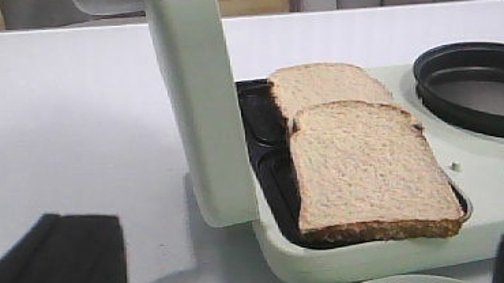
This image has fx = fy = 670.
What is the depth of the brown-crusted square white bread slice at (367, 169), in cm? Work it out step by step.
Actual span ≈ 10.2 cm
Edges: (295, 174), (438, 166)
Span in pixels = √((438 - 295)² + (174 - 166)²) = 143 px
Distance from the camera = focal length · actual span / span in pixels = 670 · 10.2 / 143 = 47.8 cm
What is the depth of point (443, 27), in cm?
93.7
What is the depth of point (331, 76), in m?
0.606
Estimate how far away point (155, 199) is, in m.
0.557
